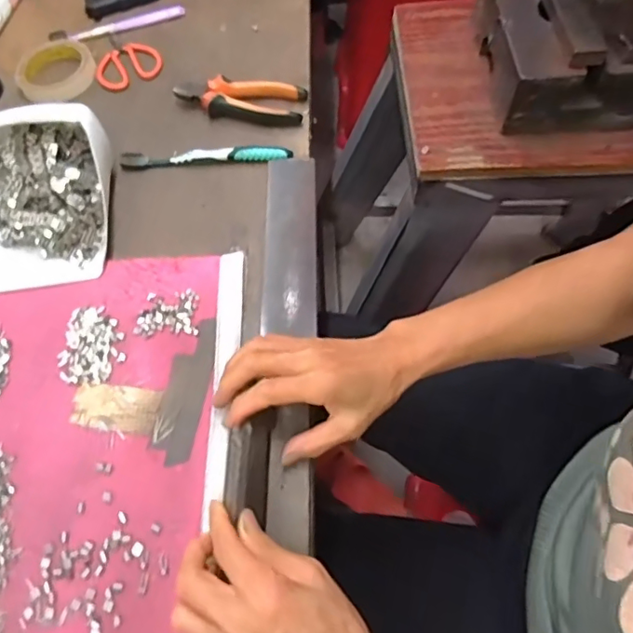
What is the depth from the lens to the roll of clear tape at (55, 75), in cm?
69.5
